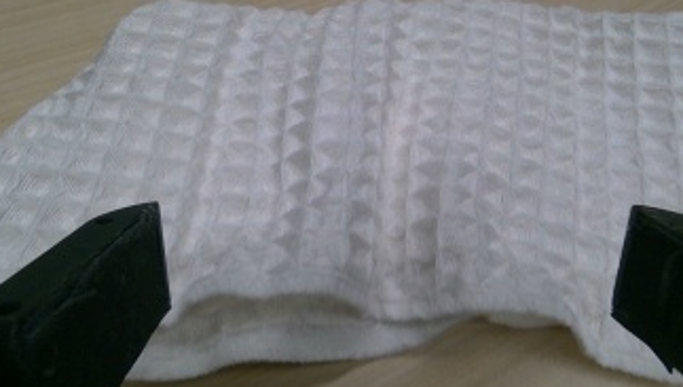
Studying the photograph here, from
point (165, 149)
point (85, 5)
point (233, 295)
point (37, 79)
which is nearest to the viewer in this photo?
point (233, 295)

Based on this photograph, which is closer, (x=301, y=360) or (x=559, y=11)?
(x=301, y=360)

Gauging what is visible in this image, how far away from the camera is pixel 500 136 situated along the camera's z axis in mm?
163

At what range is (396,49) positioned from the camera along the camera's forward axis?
182mm

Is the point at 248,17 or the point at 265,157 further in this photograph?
the point at 248,17

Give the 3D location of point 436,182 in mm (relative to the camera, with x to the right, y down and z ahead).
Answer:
(31, -3, 147)

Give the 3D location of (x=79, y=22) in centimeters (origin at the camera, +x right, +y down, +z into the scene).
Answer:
(-11.8, -7.7, 20.8)

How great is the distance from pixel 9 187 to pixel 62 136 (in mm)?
22

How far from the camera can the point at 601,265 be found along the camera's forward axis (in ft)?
0.460

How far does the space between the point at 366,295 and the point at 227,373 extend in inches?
1.77

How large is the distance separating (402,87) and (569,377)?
11.2cm

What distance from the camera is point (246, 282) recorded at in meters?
0.121

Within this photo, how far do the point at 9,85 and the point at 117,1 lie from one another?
0.063 m

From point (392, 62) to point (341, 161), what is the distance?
5.7cm

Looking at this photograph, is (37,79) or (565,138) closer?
(565,138)

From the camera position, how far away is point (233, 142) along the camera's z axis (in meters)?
0.157

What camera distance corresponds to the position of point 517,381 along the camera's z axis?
129mm

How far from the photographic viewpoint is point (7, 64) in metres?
0.193

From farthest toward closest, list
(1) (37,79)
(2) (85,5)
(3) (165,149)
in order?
(2) (85,5)
(1) (37,79)
(3) (165,149)

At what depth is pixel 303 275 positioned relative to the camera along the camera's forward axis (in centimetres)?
11.8

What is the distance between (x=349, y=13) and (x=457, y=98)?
0.057 meters

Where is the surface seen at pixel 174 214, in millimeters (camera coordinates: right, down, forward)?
(-51, 6, 140)

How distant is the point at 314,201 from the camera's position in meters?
0.134
